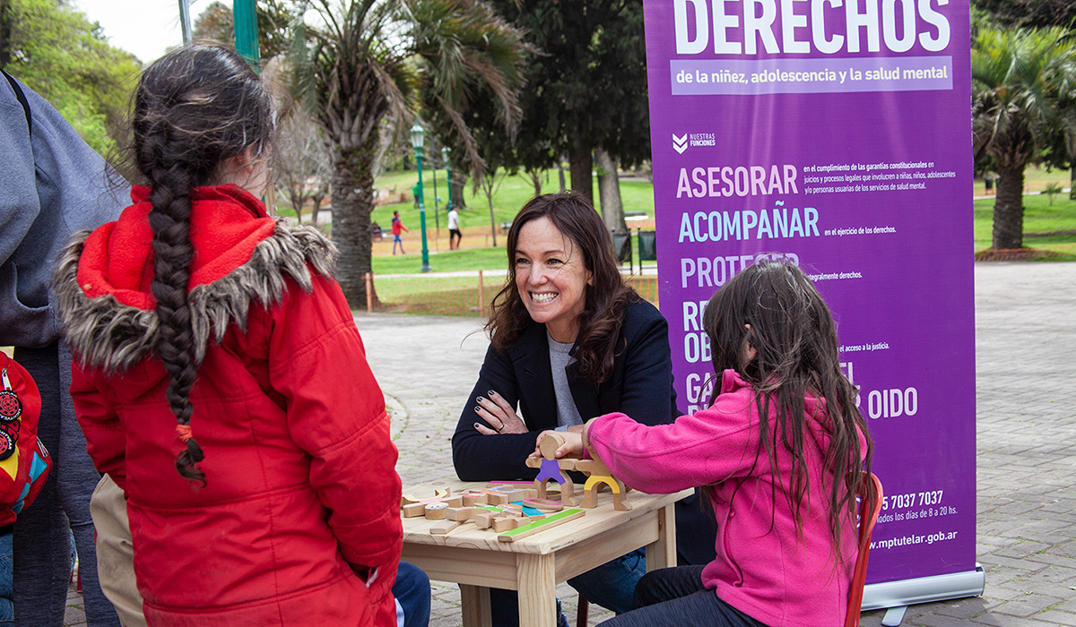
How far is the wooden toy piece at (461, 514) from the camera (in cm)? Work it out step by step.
Opposite edges: (445, 514), (473, 514)
Actual span ≈ 7.4 cm
Span in the image = 473 - 445 = 28 px
Focal length ≈ 890 px
Distance from the camera = focal length * actual span / span in the image = 890 * 7.4 / 28 = 235.2 cm
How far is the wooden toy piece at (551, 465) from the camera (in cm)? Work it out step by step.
Opposite edges: (544, 432), (570, 506)
Actual span ≈ 22.1 cm
Span in the image = sqrt((570 - 544)^2 + (506 - 432)^2) = 78 px
Distance from the camera = focal length * actual span / span in the image = 890 * 22.1 / 78 = 252.2 cm
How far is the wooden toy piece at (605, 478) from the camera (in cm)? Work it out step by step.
Opposite edges: (590, 448), (590, 508)
Actual span ≈ 16.1 cm
Span in the image = 508 - 448 = 60 px
Distance from the camera = focal length * actual span / span in the image = 890 * 16.1 / 60 = 238.8 cm
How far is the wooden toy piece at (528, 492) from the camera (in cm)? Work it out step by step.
Opposite edges: (489, 488), (561, 492)
Actual span ≈ 20.5 cm
Span in the image = sqrt((561 - 489)^2 + (492 - 488)^2) = 72 px
Distance from the camera = focal length * actual span / span in the image = 890 * 20.5 / 72 = 253.4 cm
